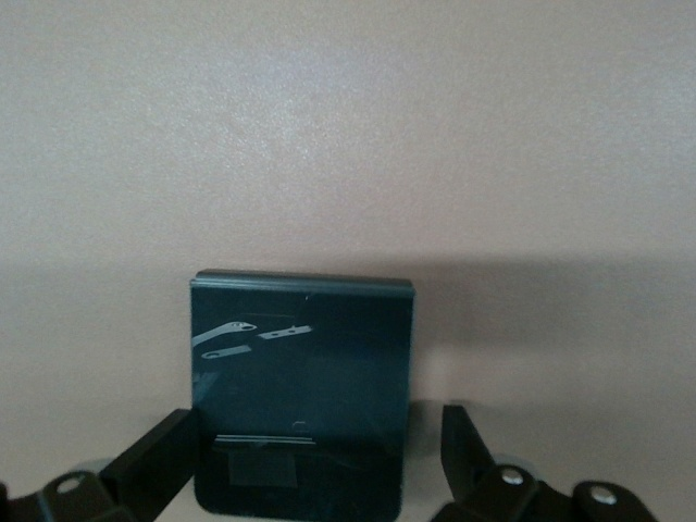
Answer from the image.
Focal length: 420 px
Q1. Next, the distance between the spot at (371, 468) and the black phone @ (301, 382).
A1. 3.7 centimetres

Q2. Next, the distance between the spot at (300, 234) and the spot at (334, 330).
A2. 3.6 centimetres

Q3. Next, the distance between the spot at (149, 276) and the spot at (20, 398).
A3. 7.2 centimetres

Q4. Next, the distance between the spot at (260, 298) and the spot at (467, 70).
A4. 9.9 centimetres

Q5. closer to camera: the spot at (20, 398) or the spot at (260, 298)?
A5. the spot at (260, 298)

